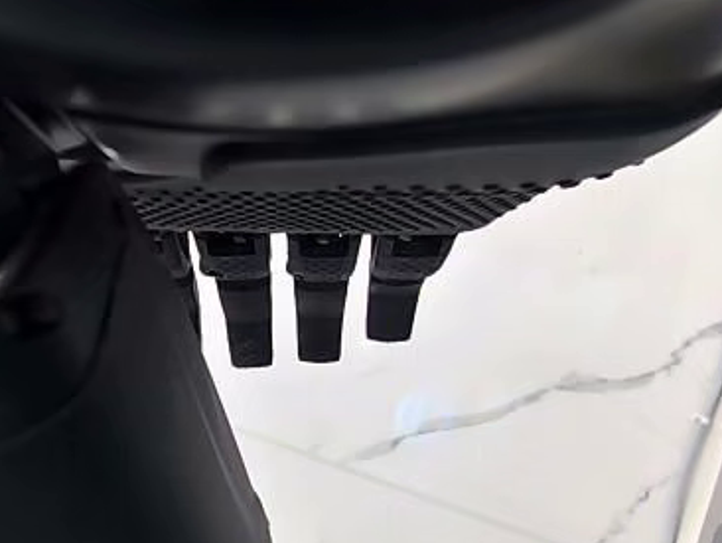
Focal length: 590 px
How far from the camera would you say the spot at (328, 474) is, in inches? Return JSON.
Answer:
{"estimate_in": 27}
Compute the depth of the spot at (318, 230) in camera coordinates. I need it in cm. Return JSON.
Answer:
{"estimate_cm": 11}
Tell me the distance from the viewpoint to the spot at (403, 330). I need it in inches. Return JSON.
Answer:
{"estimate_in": 7}
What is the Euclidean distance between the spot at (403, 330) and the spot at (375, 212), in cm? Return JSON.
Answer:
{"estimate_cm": 10}
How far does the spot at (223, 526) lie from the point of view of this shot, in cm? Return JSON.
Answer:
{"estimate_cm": 7}
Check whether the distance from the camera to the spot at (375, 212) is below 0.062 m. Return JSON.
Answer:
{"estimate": false}
